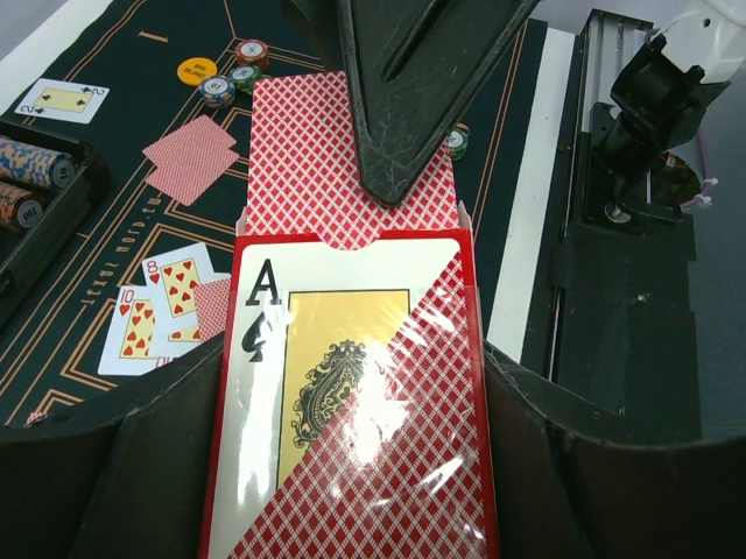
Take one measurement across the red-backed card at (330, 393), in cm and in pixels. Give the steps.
Real size ≈ 6.1 cm
Edges: (221, 395), (482, 392)
Size in pixels = √((482 − 221)² + (395 − 392)²) = 261 px
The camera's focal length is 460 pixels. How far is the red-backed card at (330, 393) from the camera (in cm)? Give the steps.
Distance from the camera = focal length × real size ÷ size in pixels = 460 × 6.1 ÷ 261 = 10.8 cm
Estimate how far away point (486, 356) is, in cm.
11.3
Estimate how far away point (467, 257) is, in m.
0.121
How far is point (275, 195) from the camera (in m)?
0.134
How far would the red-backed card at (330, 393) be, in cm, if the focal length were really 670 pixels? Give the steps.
Distance from the camera = focal length × real size ÷ size in pixels = 670 × 6.1 ÷ 261 = 15.7 cm
